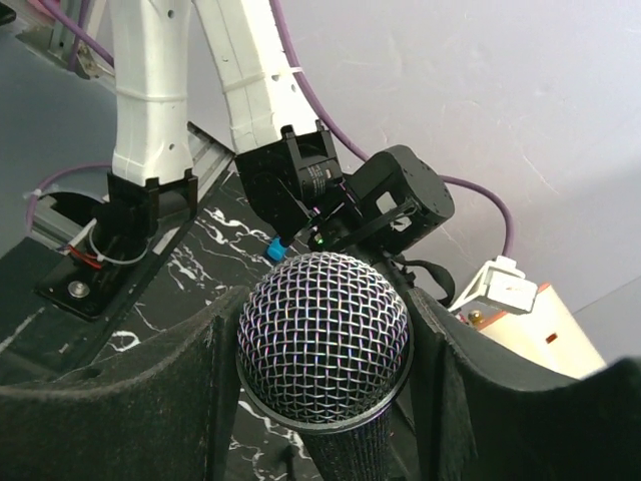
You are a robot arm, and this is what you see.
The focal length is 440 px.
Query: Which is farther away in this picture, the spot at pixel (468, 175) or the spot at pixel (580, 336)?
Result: The spot at pixel (468, 175)
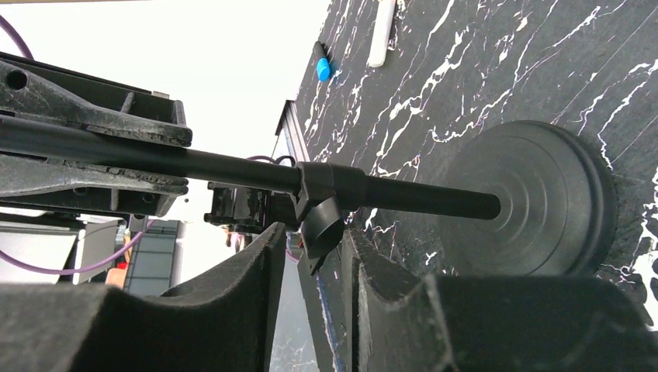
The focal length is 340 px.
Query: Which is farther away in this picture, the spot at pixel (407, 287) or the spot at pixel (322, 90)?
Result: The spot at pixel (322, 90)
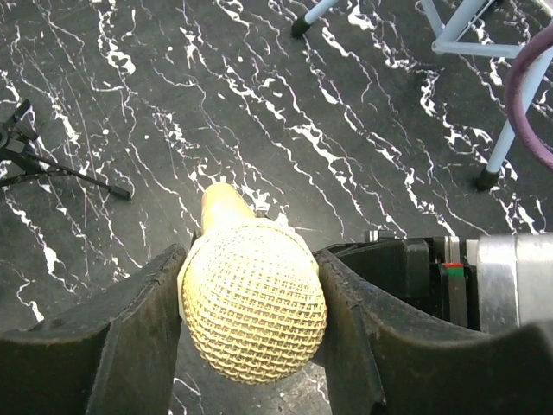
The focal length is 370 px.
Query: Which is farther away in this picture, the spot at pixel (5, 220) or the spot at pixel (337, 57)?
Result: The spot at pixel (337, 57)
